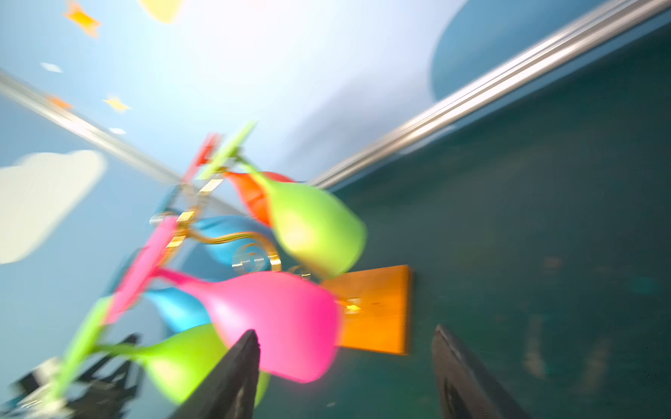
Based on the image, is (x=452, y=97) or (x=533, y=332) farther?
(x=452, y=97)

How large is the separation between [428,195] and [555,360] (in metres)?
0.276

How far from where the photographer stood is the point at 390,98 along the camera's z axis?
1.626 ft

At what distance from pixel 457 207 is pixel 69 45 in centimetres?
85.5

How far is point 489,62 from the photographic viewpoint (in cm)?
40.9

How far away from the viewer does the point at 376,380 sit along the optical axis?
1.252ft

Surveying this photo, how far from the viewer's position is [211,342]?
277 mm

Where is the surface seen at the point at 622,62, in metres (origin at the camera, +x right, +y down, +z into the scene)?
(0.389, -0.186, 0.331)

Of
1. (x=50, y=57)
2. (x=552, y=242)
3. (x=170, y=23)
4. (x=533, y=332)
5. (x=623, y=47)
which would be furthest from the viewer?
(x=50, y=57)

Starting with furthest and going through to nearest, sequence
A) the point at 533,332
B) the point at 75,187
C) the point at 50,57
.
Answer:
the point at 75,187 > the point at 50,57 > the point at 533,332

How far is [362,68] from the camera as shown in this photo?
459 mm

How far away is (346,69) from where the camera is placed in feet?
1.529

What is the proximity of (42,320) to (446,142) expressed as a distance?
3.268ft

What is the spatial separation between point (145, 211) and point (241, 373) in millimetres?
932

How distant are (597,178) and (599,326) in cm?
16.0

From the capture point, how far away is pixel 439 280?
382 mm

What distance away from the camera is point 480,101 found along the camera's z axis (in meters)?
0.420

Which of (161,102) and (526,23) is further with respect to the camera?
(161,102)

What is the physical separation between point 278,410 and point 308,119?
1.816 ft

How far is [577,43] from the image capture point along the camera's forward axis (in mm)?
332

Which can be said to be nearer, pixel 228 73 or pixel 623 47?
pixel 623 47

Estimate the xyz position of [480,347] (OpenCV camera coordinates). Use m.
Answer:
(0.174, 0.153, 0.307)

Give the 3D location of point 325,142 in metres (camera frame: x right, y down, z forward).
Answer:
(-0.023, -0.156, 0.621)
